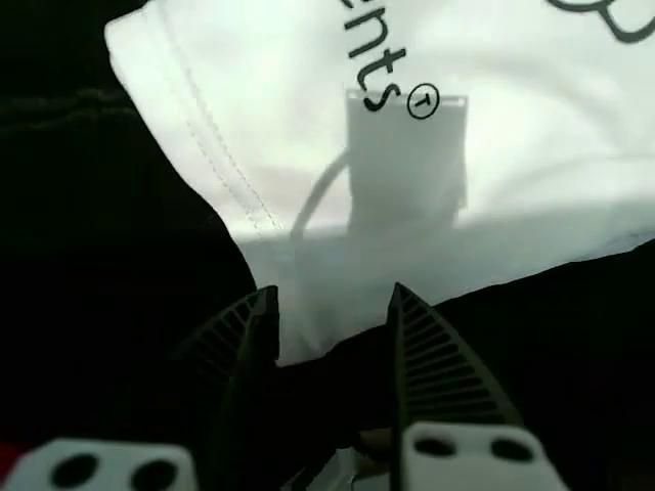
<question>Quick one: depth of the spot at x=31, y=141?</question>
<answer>Around 6 inches.</answer>
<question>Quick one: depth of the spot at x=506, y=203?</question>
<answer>Around 6 inches.</answer>
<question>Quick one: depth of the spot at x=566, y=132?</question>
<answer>Around 6 inches.</answer>
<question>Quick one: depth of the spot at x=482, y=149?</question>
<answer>Around 6 inches.</answer>
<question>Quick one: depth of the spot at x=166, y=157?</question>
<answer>Around 6 inches.</answer>
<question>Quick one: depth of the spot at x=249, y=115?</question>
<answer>Around 6 inches.</answer>
